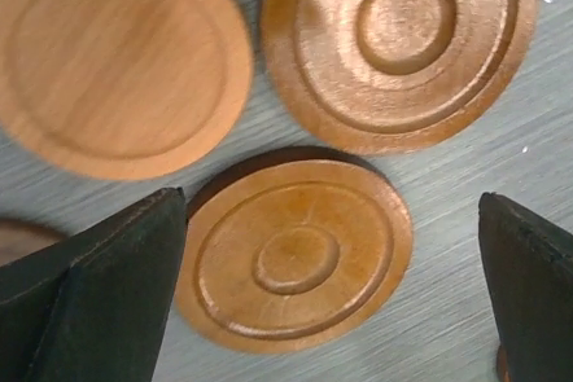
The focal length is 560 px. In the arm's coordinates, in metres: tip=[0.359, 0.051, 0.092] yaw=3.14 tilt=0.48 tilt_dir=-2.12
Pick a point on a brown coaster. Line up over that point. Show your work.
Brown coaster: at (112, 47)
Where the gripper would land: (284, 101)
Error right in the image ≈ -0.057 m
Error up in the image ≈ 0.026 m
Image right, in the arm's axes = (cos(yaw), sin(yaw)) = (cos(3.14), sin(3.14)) = (-1.000, 0.002)
Image up, in the arm's axes = (-sin(yaw), cos(yaw)) = (-0.002, -1.000)
Move = error right × image right + error up × image up = -0.057 × (-1.000, 0.002) + 0.026 × (-0.002, -1.000) = (0.057, -0.026) m
Goal = tip + move = (0.359, 0.051) + (0.057, -0.026) = (0.416, 0.025) m
Distance to move = √(0.057² + (-0.026)²) = 0.063 m
Lined up to begin with (within 0.02 m)? 0.063 ≥ 0.02, so no
